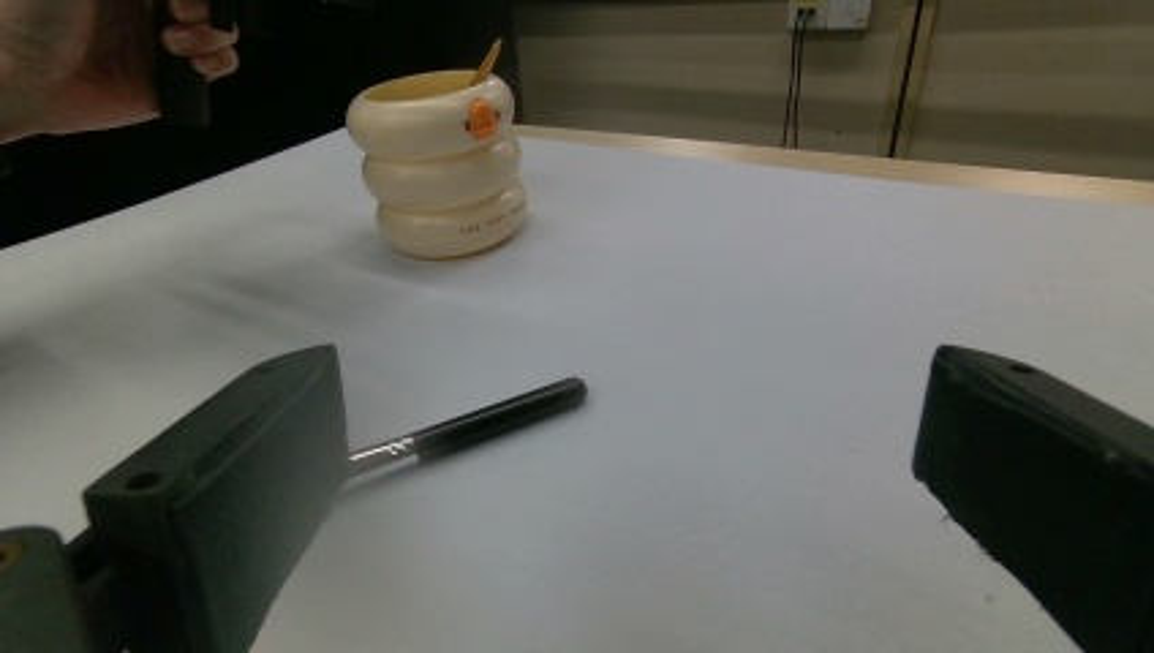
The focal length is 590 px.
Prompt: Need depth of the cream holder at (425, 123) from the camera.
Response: 12.9 inches

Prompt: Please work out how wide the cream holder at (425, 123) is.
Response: 3.8 inches

